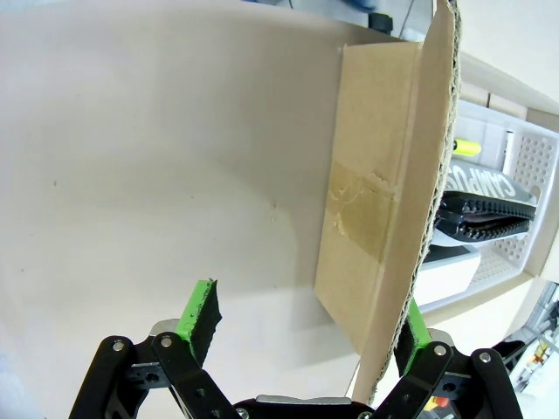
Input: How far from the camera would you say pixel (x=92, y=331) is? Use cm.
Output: Close to 27.0 cm.
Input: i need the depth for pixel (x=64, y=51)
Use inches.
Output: Around 6.9 in.
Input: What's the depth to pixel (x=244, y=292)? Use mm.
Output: Estimated at 312 mm.
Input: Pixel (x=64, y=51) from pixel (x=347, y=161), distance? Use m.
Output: I'd say 0.244 m.
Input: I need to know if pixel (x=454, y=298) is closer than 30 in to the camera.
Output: yes
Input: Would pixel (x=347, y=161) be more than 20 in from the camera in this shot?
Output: no
